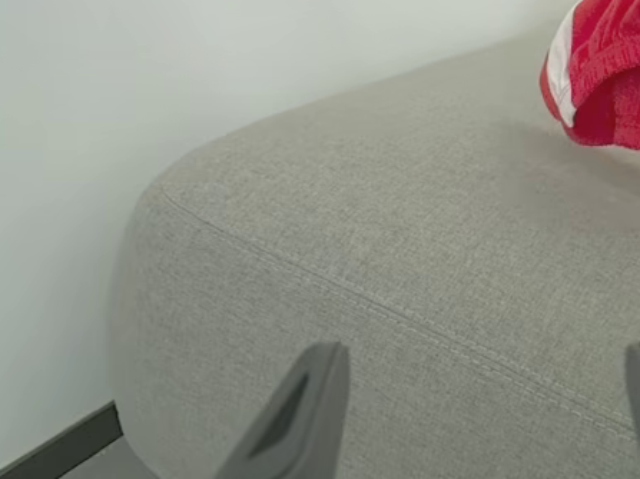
Query: What depth would a depth sensor at the camera report for the seat @ (503, 256)? Roughly is fine. Use a full sentence.
Result: Seen from the camera, the seat @ (503, 256) lies at a depth of 386 millimetres.
Query: how far away is the surface at (593, 445) from the camera in this shot
Roughly is fine. Use a full sentence.
Result: In camera coordinates, the surface at (593, 445) has a depth of 319 millimetres.
Query: For the surface at (375, 365) and the surface at (15, 230), whose distance to the camera is larger? Use a full sentence.
Result: Of the two, the surface at (375, 365) and the surface at (15, 230), the farther is the surface at (15, 230).
Query: Kindly provide the distance between the surface at (15, 230) and the seat @ (503, 256). Roughly is fine. Use a full sentence.
Result: A string stretched from the surface at (15, 230) to the seat @ (503, 256) would measure 354 millimetres.
